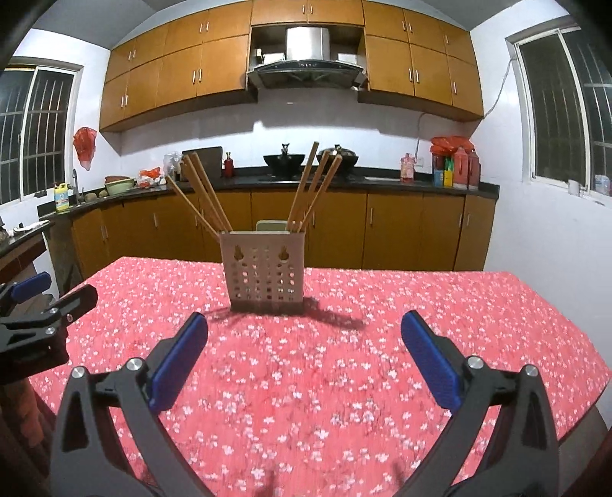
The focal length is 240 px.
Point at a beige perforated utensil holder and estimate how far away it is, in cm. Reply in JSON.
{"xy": [262, 263], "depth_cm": 35.3}
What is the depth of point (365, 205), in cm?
148.9
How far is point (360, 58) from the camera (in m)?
1.445
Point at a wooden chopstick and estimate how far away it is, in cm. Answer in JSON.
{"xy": [296, 204], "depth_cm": 31.5}
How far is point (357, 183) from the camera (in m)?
1.452
